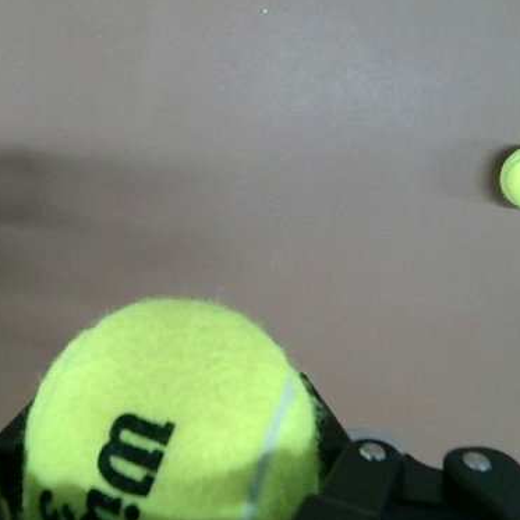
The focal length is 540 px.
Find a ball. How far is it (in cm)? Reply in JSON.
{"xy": [174, 420], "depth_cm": 10.1}
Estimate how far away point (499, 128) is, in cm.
55.2
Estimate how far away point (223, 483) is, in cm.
9.8
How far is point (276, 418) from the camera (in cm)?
10.7
